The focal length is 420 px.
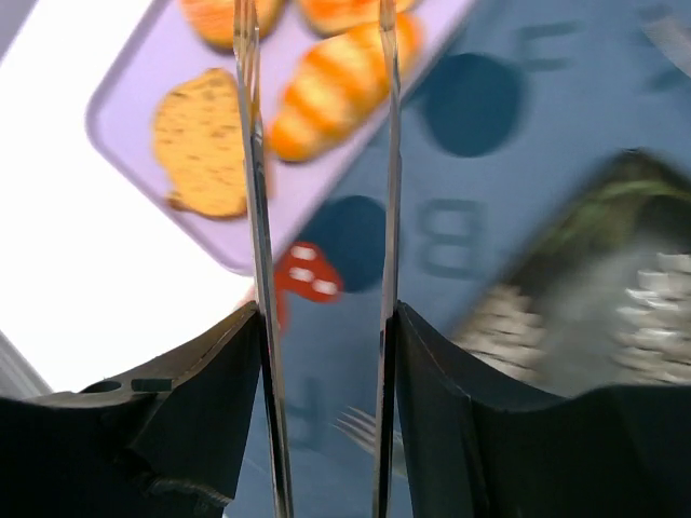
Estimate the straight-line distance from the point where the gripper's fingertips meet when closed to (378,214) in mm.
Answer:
168

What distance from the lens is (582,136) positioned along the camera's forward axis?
0.897 feet

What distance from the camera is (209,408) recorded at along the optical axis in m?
0.091

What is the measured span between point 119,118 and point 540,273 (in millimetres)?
359

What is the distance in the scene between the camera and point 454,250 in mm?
293

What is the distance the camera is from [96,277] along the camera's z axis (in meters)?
0.370

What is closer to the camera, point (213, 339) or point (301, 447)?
point (213, 339)

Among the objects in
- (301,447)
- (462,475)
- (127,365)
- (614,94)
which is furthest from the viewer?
(127,365)

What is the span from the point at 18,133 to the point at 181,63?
0.184 meters

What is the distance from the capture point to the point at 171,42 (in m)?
0.350

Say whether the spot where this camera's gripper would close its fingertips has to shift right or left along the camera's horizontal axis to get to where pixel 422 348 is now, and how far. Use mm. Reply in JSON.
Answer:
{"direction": "right", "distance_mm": 24}

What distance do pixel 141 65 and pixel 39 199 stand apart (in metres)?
0.158

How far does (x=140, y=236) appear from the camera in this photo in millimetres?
359

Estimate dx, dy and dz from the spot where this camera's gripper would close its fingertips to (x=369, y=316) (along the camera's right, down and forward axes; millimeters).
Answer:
(24, 21, 158)

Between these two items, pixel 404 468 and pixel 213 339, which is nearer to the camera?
pixel 213 339

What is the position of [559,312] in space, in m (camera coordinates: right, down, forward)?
(0.137, 0.030, 0.268)

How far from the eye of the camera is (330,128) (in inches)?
11.46

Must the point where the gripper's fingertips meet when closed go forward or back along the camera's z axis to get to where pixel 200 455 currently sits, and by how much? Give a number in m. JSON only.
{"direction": "back", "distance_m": 0.064}

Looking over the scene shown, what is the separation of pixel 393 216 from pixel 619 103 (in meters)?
0.161

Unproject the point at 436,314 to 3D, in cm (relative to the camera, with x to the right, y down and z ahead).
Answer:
(6.3, 3.4, 29.5)

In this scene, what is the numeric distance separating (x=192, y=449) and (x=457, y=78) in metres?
0.290

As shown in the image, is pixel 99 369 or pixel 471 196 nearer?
pixel 471 196

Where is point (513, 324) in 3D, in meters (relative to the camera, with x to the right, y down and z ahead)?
(0.108, 0.038, 0.271)

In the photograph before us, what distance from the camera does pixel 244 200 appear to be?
310 mm

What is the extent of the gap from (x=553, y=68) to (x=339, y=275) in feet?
0.662

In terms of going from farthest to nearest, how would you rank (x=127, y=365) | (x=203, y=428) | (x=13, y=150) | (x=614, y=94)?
(x=13, y=150)
(x=127, y=365)
(x=614, y=94)
(x=203, y=428)

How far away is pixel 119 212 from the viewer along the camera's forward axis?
364 mm
